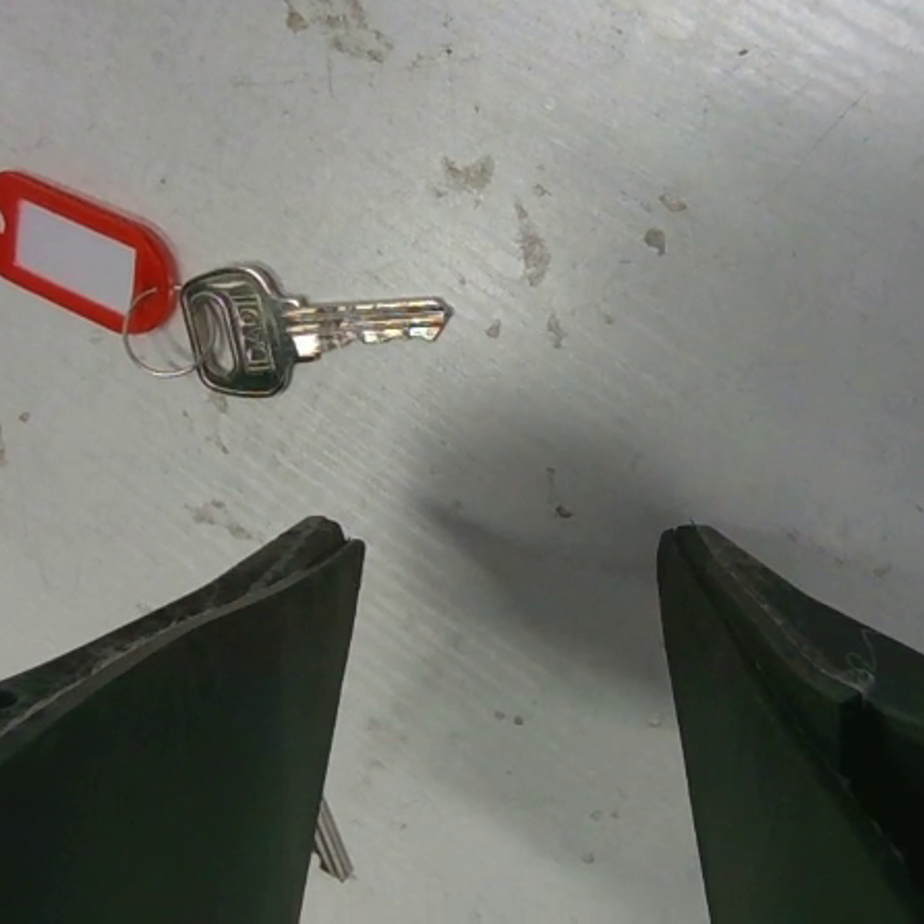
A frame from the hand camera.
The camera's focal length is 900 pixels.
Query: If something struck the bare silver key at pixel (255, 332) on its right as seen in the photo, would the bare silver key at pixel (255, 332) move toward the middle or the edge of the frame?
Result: The edge.
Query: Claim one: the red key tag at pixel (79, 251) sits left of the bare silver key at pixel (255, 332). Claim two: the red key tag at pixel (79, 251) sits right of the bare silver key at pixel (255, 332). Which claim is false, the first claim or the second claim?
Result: The second claim.
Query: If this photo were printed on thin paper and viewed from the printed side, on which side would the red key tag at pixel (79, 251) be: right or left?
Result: Left.
